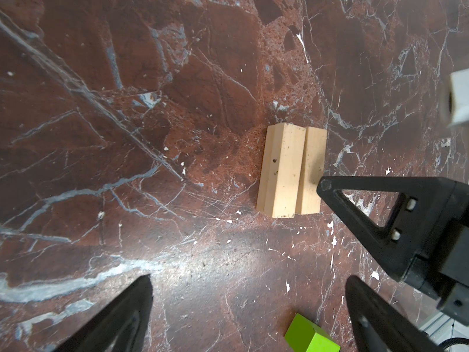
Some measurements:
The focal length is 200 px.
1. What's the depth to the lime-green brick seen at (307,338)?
~8.4 in.
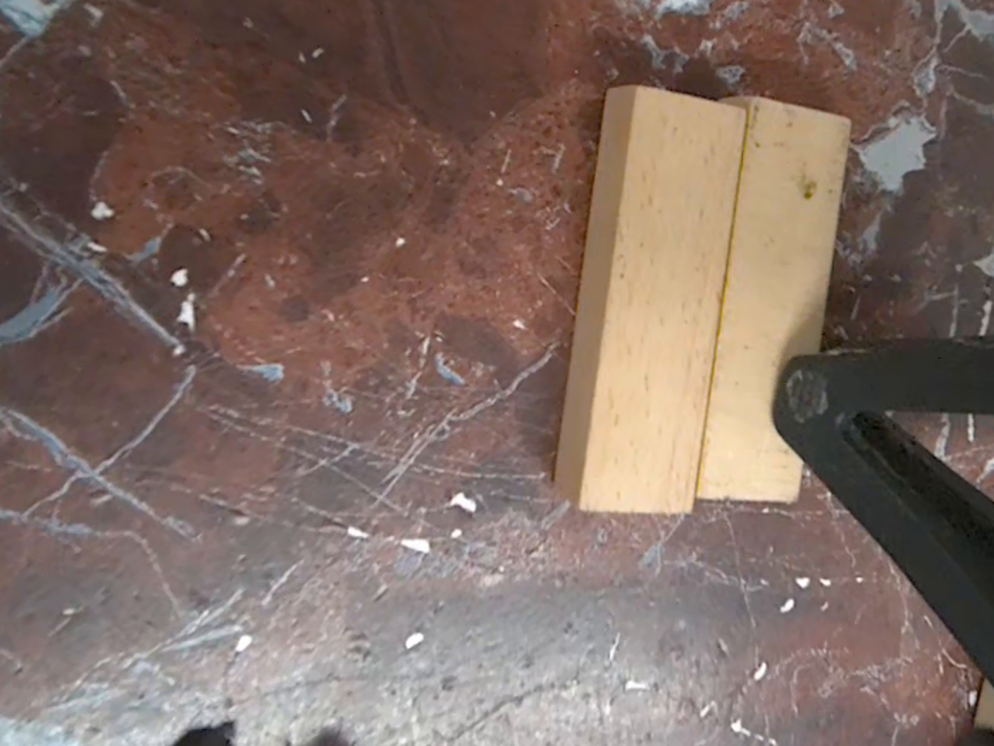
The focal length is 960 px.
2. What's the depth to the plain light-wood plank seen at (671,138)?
~7.1 in.
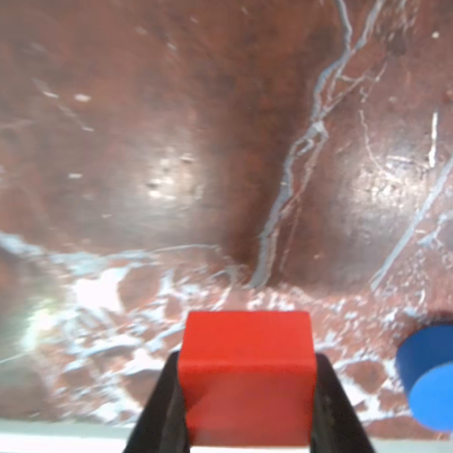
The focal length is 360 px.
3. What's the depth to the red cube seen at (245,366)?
~3.1 in.
